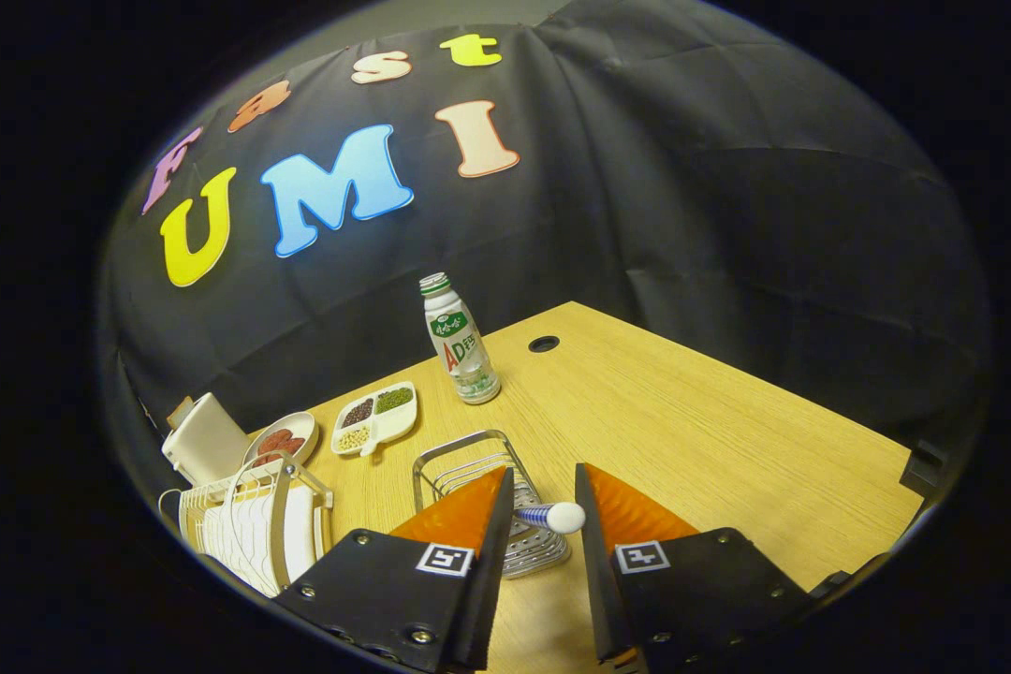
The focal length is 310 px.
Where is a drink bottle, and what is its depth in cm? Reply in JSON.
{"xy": [458, 342], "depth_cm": 35.1}
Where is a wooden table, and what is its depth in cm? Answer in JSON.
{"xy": [690, 421], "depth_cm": 26.4}
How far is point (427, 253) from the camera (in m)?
0.656
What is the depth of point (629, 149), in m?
0.601
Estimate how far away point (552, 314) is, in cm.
65.9
